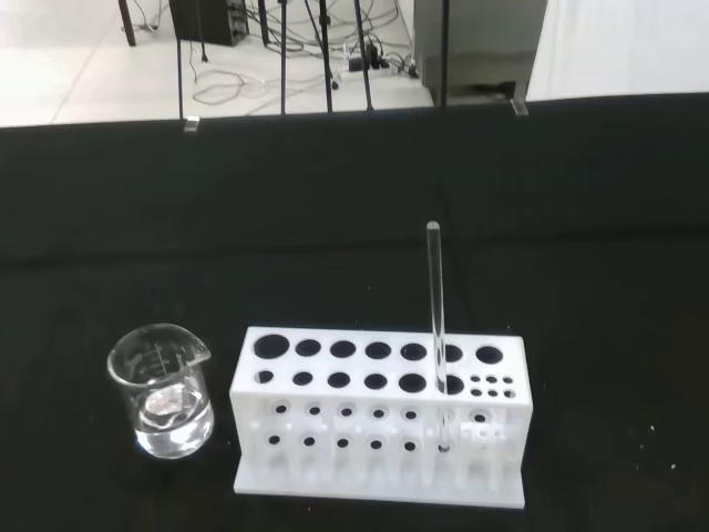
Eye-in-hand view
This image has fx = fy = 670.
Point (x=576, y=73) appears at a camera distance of 167.4 cm.
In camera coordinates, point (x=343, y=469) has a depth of 54.9 cm.
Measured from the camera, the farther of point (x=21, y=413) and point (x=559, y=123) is point (x=559, y=123).
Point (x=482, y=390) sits 50.6 cm from the camera.
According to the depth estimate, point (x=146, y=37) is 318.7 cm from the camera.
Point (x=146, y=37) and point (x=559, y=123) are 268.0 cm apart.
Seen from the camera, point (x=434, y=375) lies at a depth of 51.9 cm.
